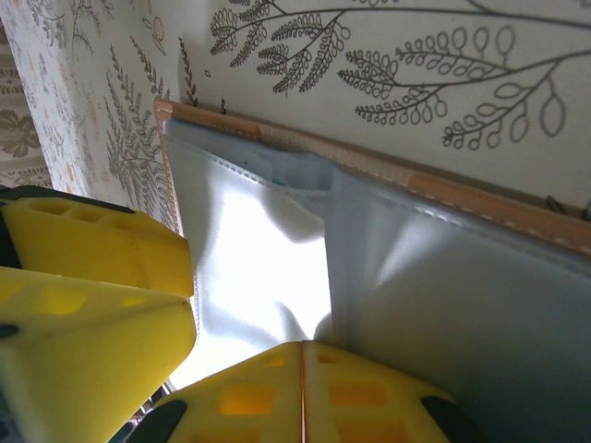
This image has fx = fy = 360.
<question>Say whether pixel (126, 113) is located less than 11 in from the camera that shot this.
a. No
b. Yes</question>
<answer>b.</answer>
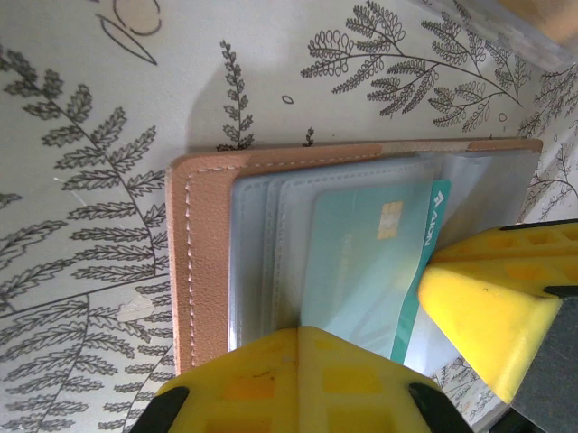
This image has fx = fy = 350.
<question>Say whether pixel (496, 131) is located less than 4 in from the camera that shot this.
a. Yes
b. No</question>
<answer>b.</answer>
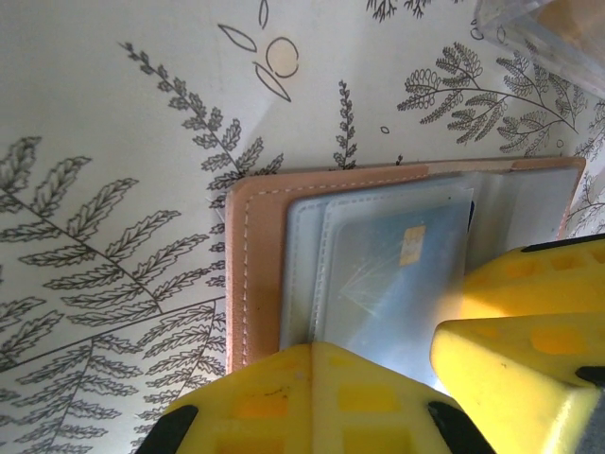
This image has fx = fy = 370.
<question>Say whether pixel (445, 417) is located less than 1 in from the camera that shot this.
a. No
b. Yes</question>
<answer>a.</answer>
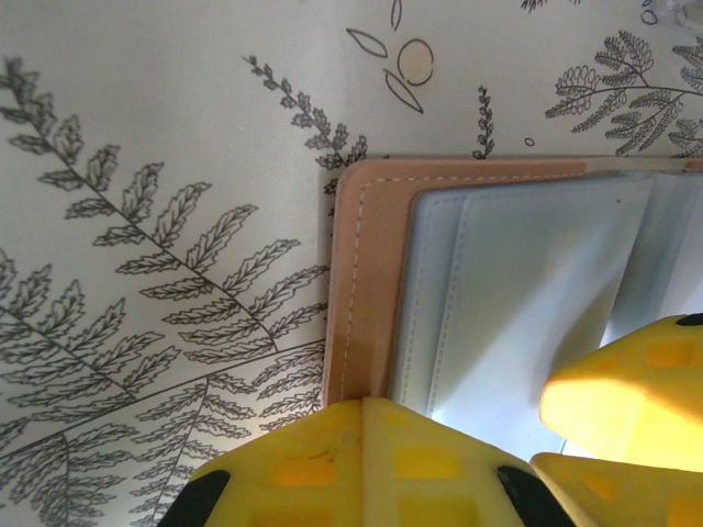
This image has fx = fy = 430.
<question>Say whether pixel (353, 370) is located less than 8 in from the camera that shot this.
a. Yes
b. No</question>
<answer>a.</answer>
